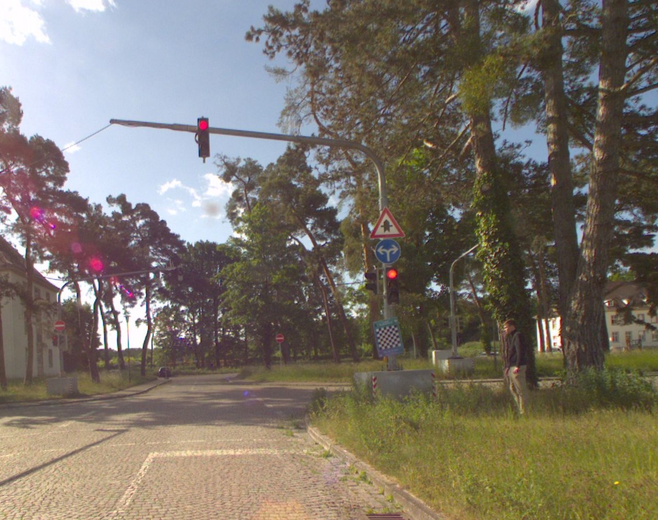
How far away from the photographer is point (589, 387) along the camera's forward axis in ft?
34.6

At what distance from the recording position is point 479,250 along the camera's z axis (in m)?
14.9

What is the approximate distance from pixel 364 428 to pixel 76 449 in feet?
17.7

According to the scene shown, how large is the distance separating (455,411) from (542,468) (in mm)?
5403

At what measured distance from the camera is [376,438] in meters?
8.04

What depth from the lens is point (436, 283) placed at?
47713 millimetres

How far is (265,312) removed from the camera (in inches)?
1588

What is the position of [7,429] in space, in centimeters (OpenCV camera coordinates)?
(-887, 450, 1279)

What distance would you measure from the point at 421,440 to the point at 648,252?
37.6 m

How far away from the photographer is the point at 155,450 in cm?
867

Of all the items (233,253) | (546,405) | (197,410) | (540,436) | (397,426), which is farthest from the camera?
(233,253)

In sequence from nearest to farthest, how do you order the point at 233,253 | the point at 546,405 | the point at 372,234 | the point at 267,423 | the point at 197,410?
the point at 546,405 < the point at 267,423 < the point at 372,234 < the point at 197,410 < the point at 233,253

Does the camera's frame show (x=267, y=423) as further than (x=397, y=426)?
Yes

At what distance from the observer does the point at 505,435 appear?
7.99m

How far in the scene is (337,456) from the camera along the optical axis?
8133 mm

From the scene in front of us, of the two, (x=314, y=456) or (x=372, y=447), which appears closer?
(x=372, y=447)

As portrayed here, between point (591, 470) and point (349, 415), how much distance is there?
5143 millimetres

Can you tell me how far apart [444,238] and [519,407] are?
3509 centimetres

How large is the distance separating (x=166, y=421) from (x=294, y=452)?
19.6 ft

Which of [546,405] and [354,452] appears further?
[546,405]

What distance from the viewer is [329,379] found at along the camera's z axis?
111ft

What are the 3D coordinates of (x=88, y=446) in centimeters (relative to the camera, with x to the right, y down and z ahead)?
(-467, 352, 930)

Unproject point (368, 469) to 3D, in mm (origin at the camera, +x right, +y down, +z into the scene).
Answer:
(507, 2763, 7161)
